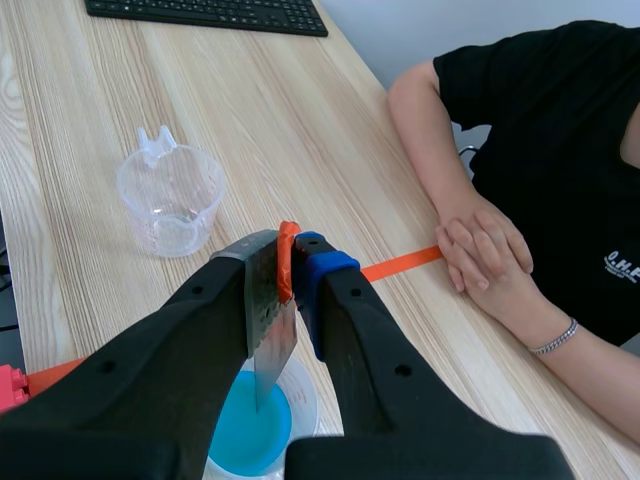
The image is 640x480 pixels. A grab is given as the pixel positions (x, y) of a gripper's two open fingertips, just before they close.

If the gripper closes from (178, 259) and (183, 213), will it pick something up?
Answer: Yes

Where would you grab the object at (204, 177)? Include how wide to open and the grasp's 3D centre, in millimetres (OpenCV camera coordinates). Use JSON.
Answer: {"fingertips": [[188, 212], [205, 252]], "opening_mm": 46, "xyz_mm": [-121, -6, 366]}

